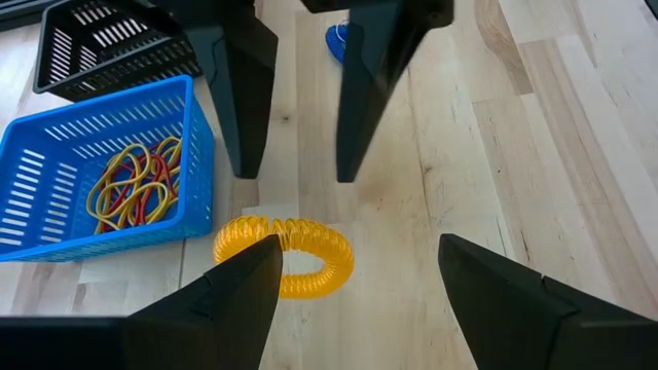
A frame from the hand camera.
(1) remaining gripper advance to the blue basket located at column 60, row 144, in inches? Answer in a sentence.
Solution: To be level with the blue basket located at column 60, row 144, the gripper must still advance 6.6 inches.
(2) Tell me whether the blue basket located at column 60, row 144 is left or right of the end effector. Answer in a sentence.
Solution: To grasp the blue basket located at column 60, row 144, the jaws have to slide left.
